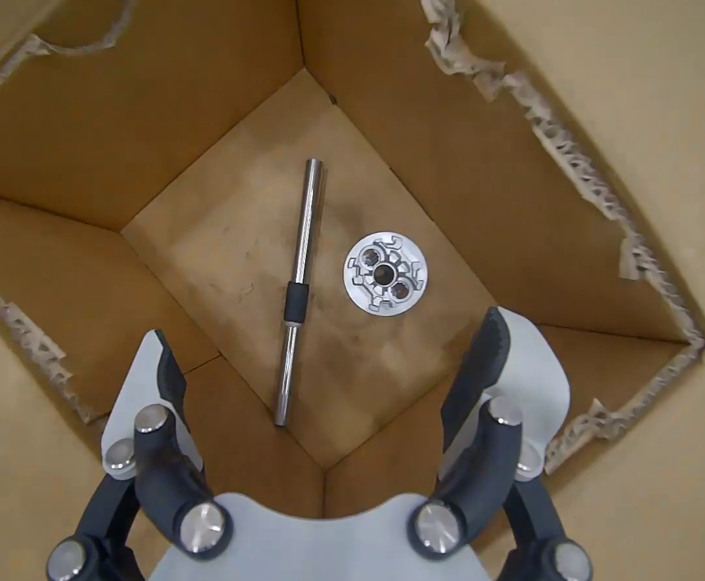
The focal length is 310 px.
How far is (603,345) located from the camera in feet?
0.550

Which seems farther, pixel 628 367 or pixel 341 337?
pixel 341 337

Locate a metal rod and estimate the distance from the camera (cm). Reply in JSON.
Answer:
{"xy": [298, 293], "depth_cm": 25.6}

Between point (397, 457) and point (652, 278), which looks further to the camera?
point (397, 457)

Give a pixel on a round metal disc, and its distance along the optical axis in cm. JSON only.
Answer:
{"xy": [385, 273], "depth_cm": 27.0}

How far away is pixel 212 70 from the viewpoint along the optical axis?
0.200 meters

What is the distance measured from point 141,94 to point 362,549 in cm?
23.9

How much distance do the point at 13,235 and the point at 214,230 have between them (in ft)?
0.440

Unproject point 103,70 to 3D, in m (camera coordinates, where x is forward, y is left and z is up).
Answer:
(0.149, 0.127, 0.112)

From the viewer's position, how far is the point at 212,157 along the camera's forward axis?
0.268 meters

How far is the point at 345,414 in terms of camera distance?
0.274 metres

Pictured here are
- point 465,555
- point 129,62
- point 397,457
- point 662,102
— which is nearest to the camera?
point 465,555

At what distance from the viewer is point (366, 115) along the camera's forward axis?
23.8 centimetres

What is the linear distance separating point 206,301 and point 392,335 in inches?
6.47

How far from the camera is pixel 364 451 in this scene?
0.854 ft

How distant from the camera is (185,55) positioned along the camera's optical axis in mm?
177

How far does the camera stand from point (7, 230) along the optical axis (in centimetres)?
14.8

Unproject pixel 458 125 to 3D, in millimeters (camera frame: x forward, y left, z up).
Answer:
(160, -52, 81)

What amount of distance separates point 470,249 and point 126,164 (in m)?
0.260
